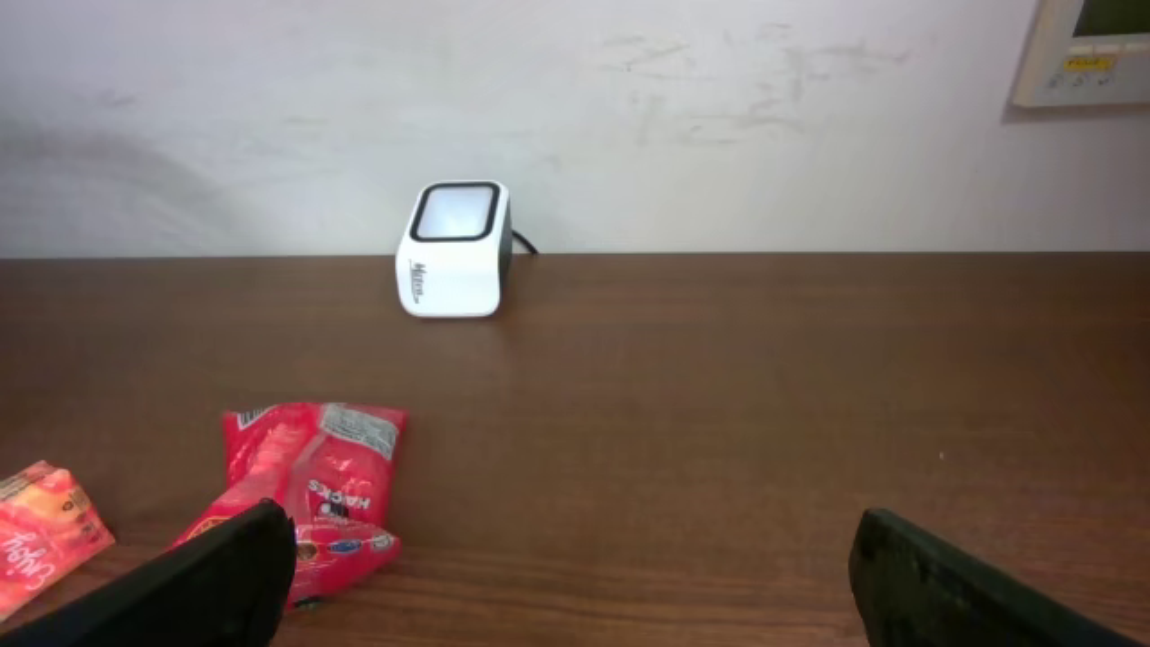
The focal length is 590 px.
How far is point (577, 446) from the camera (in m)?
0.36
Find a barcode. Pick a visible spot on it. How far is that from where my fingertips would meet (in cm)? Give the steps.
Where the fingertips would meet: pixel (568, 535), depth ≈ 9.5 cm
Barcode: pixel (356, 428), depth ≈ 33.4 cm
Forward = object depth - fingertip depth = 33.4 - 9.5 = 23.9 cm
Right of the fingertips ≈ -12.2 cm
Down from the fingertips ≈ 2.7 cm
Distance = √(forward² + right² + down²) = √(23.9² + (-12.2)² + 2.7²) = 27.0 cm
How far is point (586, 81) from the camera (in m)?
0.55
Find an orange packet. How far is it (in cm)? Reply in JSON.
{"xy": [54, 532], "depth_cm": 28.3}
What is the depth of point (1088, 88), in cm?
50.7
